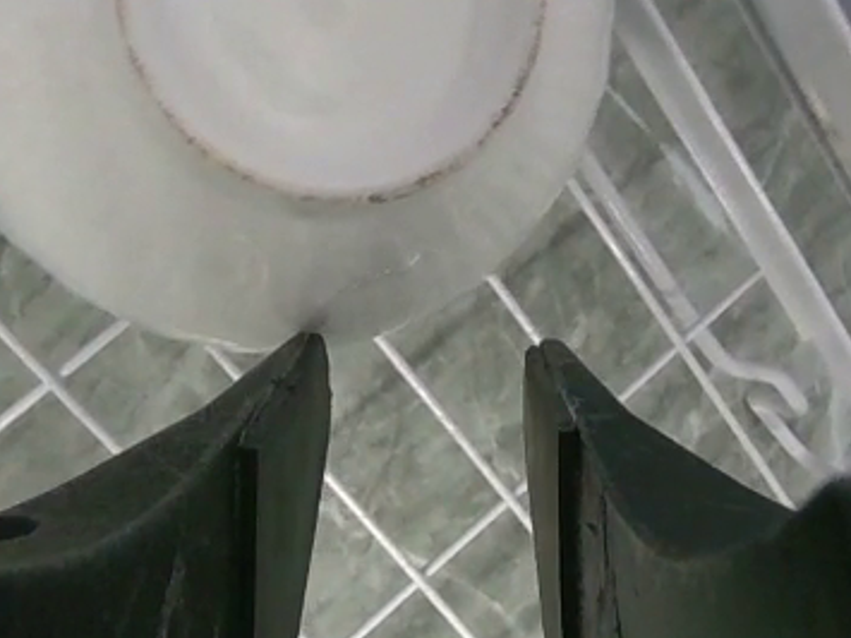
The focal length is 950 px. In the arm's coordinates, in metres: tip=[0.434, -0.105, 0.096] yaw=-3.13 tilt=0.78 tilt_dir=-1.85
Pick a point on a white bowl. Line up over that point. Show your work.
White bowl: at (260, 10)
Spot straight below the gripper: (417, 327)
Error right in the picture ≈ -0.026 m
Error up in the picture ≈ 0.053 m
Picture right, in the arm's axes = (cos(yaw), sin(yaw)) = (cos(-3.13), sin(-3.13)) = (-1.000, -0.012)
Picture up, in the arm's axes = (-sin(yaw), cos(yaw)) = (0.012, -1.000)
Move = error right × picture right + error up × picture up = -0.026 × (-1.000, -0.012) + 0.053 × (0.012, -1.000) = (0.027, -0.053) m
Goal = tip + move = (0.434, -0.105) + (0.027, -0.053) = (0.461, -0.158) m
Length of the move = √(0.027² + (-0.053)²) = 0.059 m
Lined up before moving (within 0.02 m)? 0.059 ≥ 0.02, so no
